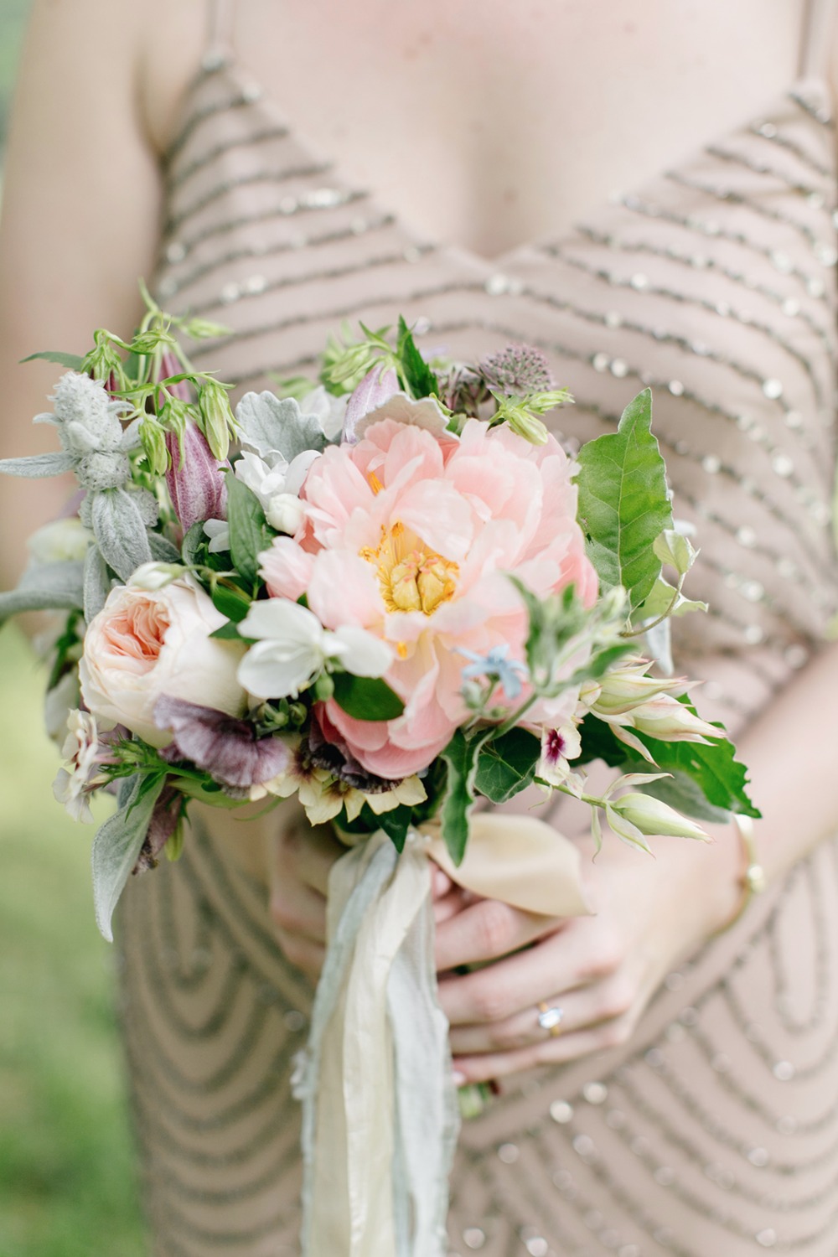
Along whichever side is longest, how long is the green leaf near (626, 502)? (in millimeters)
77

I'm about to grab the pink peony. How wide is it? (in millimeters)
124

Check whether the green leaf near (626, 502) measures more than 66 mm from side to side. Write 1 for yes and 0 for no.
0

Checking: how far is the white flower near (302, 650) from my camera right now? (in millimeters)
500

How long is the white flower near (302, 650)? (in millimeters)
46

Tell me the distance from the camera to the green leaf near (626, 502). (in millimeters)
555

